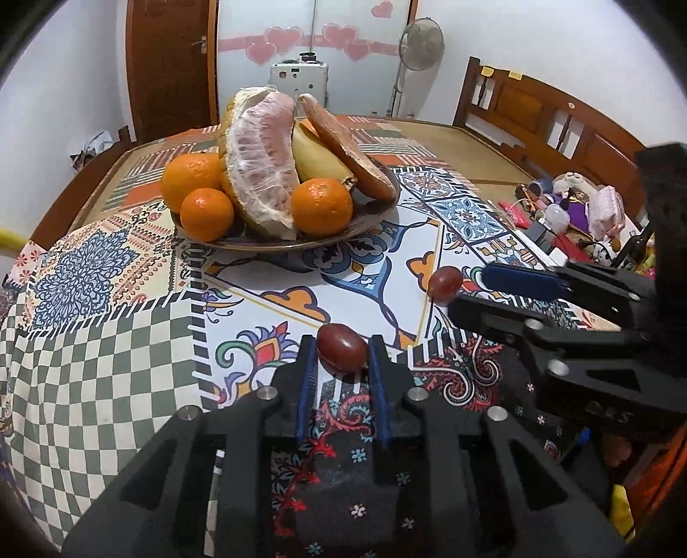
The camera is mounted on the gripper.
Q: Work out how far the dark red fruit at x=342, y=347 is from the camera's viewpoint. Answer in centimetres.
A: Around 11.7 centimetres.
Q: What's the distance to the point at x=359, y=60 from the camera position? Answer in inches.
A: Around 61.0 inches.
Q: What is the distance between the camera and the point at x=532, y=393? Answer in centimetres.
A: Around 11.6 centimetres.
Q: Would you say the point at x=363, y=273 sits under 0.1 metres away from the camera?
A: No.
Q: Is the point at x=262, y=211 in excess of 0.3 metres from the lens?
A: No.
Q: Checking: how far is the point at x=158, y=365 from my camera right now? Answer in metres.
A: Around 0.112 metres.
